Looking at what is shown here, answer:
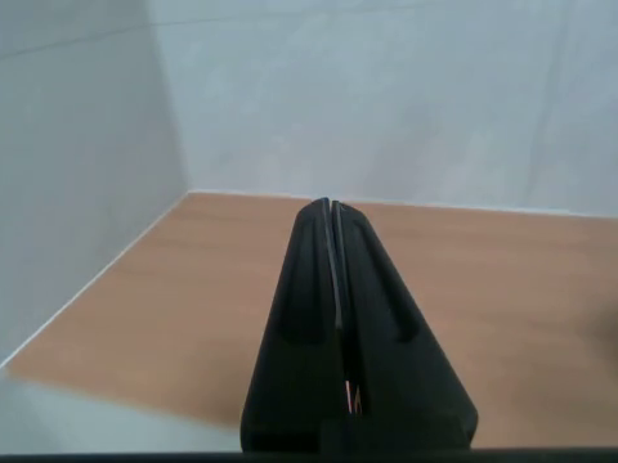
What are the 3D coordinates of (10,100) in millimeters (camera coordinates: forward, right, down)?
(572, -418, -184)

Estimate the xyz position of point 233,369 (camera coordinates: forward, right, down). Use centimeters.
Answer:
(54.5, -9.9, 18.2)

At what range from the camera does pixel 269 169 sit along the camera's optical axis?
0.954m

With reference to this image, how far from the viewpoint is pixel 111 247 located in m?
0.781

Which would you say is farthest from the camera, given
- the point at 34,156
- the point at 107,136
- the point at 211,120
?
the point at 211,120

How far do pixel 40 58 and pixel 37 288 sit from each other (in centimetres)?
35.0

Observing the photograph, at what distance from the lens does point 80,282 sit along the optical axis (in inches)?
28.19

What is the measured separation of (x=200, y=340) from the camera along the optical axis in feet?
1.957

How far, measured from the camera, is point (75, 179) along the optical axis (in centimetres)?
68.9

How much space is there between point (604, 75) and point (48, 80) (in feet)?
2.957

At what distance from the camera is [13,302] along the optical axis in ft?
1.962

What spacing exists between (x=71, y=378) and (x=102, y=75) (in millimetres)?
513

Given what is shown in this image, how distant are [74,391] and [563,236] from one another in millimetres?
827

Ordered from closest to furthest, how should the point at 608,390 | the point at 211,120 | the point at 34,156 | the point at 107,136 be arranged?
the point at 608,390
the point at 34,156
the point at 107,136
the point at 211,120

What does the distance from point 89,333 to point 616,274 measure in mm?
825

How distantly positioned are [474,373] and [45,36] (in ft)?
2.526

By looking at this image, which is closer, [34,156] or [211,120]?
[34,156]

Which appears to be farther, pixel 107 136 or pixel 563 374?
pixel 107 136

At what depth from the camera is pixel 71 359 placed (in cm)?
58.1

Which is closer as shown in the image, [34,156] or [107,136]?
[34,156]

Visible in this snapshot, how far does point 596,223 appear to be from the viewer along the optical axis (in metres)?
0.793

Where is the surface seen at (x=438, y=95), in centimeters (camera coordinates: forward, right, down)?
(78.7, 24.2, -25.5)

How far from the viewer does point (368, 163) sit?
0.889 m
